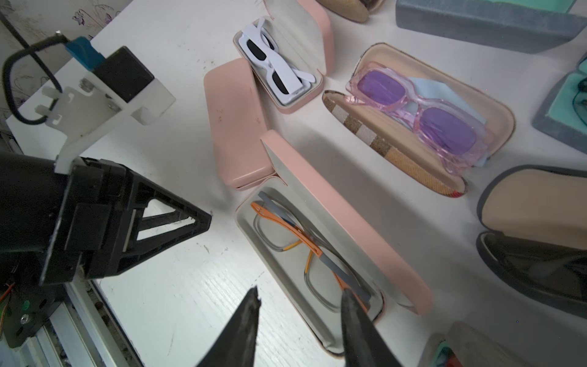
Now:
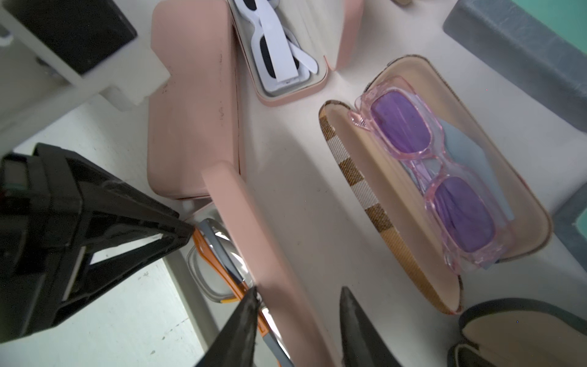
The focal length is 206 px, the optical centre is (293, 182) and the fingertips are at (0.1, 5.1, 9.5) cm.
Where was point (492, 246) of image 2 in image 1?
[478, 145]
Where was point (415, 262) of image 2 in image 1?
[419, 168]
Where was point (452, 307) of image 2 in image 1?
[457, 190]
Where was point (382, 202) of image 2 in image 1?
[380, 136]
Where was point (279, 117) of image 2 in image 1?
[297, 117]
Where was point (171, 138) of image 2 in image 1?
[230, 147]
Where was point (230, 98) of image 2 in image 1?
[261, 112]
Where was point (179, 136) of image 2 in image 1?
[235, 144]
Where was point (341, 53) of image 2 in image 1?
[327, 62]
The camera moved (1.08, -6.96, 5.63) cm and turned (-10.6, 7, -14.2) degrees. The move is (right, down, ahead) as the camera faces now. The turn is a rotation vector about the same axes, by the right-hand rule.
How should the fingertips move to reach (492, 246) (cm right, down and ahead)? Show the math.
Match in image 1: (478, 145)
Lens distortion: small, but non-square pixels can throw off triangulation
Depth ≈ 14.6 cm
Right of the camera ≈ 14.2 cm
Down from the camera ≈ 4.2 cm
Offset = (right, down, depth) − fingertips = (14.2, 4.2, 14.6) − (0.1, 5.1, 9.5) = (14.1, -0.9, 5.1) cm
Between the fingers? no
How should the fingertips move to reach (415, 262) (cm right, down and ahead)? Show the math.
Match in image 1: (419, 168)
Lens distortion: small
Without the rotation = (419, 168) rotated by (10.6, -7, 14.2) degrees = (393, 159)
Shift in y = 159 − 262 = -103 px
Pixels from centre = 159 − 182 = -23 px
Depth = (focal length × move down − pixels from centre × move ahead) / shift = (206 × (-6.96) − (-23) × 5.63) / (-103) = (-1433.76 − (-129.49)) / (-103) = -1304.27 / (-103) = 12.7 cm
Right of the camera ≈ 7.5 cm
Down from the camera ≈ 4.6 cm
Offset = (right, down, depth) − fingertips = (7.5, 4.6, 12.7) − (0.1, 5.1, 9.5) = (7.4, -0.5, 3.2) cm
Between the fingers? no
